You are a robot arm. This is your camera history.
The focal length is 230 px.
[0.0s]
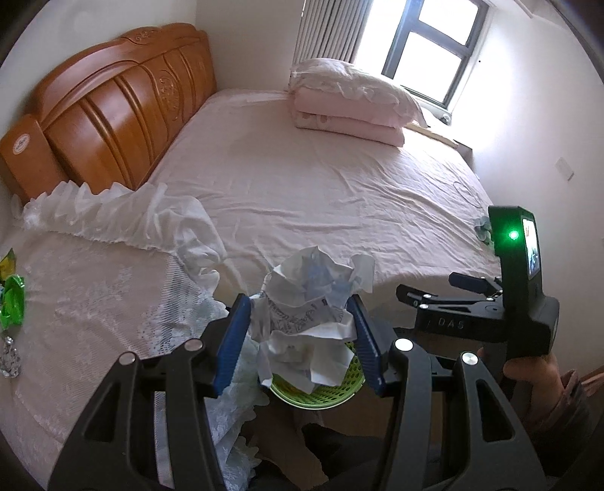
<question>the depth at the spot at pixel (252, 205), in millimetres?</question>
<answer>I'd estimate 740 millimeters.</answer>
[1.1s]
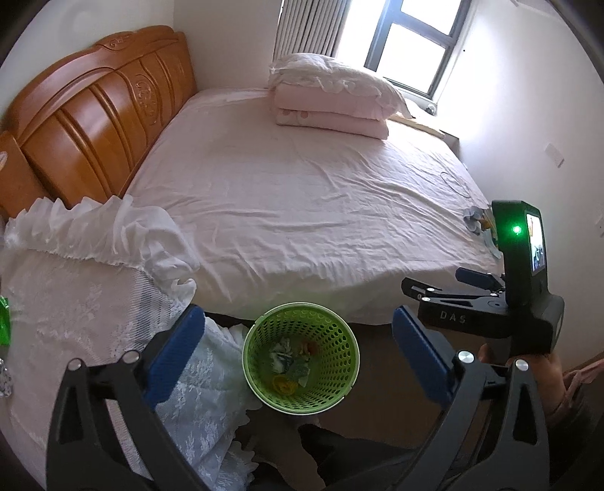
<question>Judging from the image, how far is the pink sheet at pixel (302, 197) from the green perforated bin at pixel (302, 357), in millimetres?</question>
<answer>Around 534 millimeters, point to point.</answer>
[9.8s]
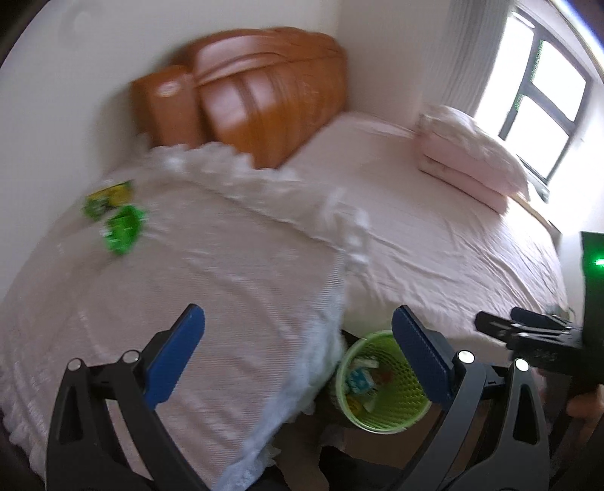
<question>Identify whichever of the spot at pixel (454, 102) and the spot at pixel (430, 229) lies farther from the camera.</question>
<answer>The spot at pixel (454, 102) sits farther back.</answer>
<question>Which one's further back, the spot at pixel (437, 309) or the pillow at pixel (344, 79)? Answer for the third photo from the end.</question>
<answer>That would be the pillow at pixel (344, 79).</answer>
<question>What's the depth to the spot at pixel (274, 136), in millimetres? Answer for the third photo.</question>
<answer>I'd say 789 millimeters.</answer>
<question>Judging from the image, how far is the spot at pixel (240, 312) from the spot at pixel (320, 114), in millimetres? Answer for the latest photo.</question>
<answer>Approximately 1163 millimeters.</answer>
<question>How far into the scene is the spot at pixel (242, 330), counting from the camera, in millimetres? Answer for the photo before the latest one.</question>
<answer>It's 594 millimeters away.</answer>
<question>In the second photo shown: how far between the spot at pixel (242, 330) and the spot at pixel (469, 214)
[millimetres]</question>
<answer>Best guess: 1133 millimeters.</answer>
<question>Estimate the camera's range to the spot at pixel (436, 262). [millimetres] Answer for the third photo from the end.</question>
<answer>About 718 millimeters from the camera.</answer>
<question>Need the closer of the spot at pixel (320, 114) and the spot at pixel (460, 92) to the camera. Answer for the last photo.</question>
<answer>Closer: the spot at pixel (320, 114)</answer>
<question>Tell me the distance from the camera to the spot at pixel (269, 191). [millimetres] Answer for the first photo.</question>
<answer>Estimated at 792 millimeters.</answer>
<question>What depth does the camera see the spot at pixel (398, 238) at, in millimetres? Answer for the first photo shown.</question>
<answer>Roughly 759 millimeters.</answer>
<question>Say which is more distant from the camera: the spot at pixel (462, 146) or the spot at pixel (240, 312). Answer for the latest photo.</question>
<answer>The spot at pixel (462, 146) is deeper.</answer>
